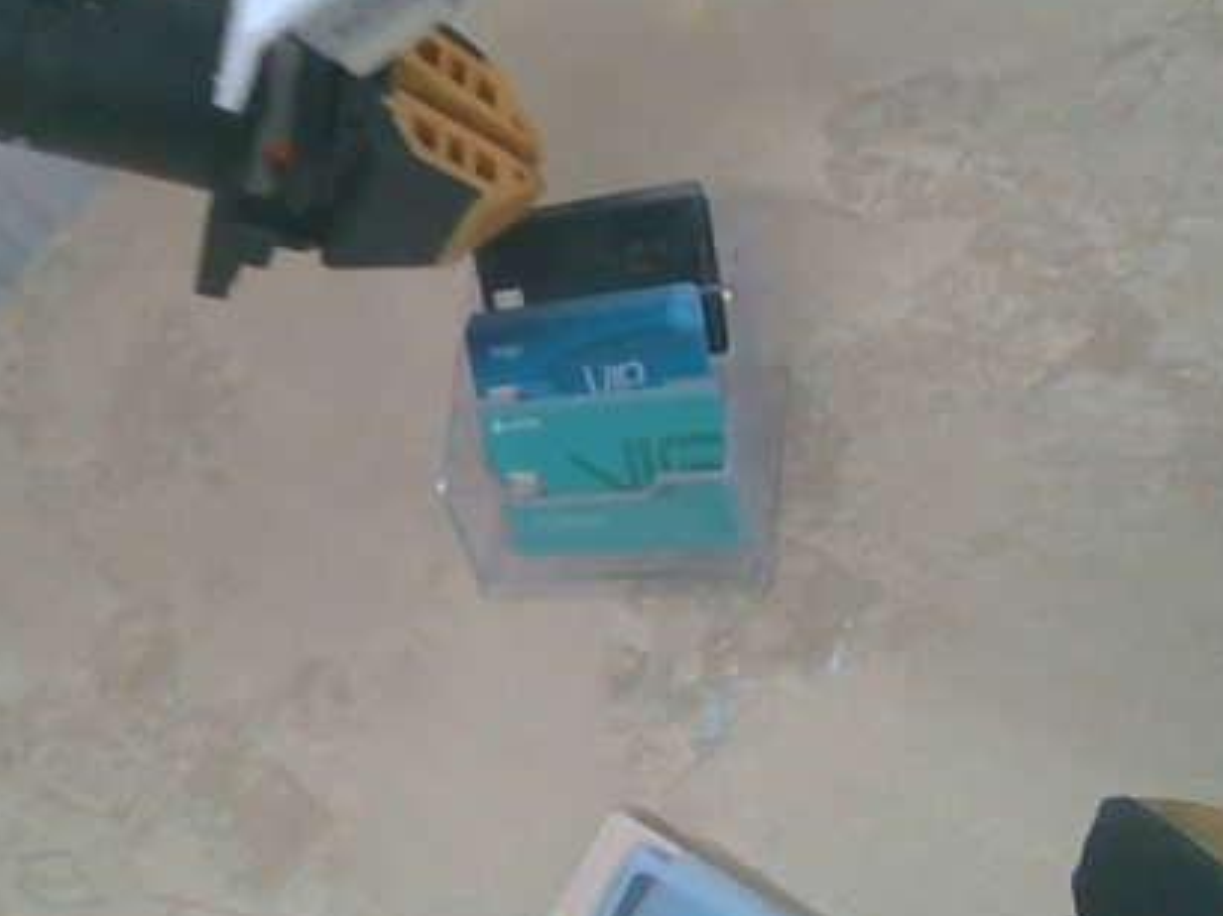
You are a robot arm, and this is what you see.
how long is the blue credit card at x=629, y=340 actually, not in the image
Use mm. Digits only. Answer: 85
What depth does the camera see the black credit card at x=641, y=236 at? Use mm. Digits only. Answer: 402
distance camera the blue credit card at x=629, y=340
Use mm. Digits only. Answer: 395
